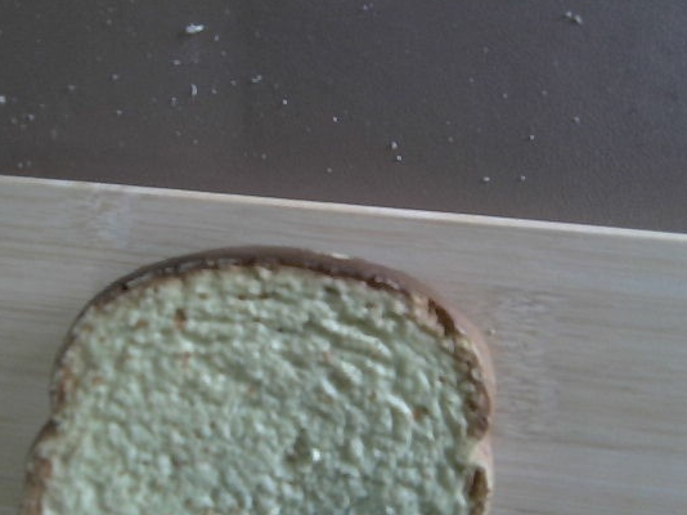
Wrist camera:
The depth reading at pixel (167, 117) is 17.2 centimeters.
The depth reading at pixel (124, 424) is 13.5 centimeters.
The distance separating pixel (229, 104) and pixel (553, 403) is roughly 11.9 centimeters.
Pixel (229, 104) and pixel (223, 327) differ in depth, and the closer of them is pixel (223, 327).
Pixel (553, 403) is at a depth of 14.9 centimeters.
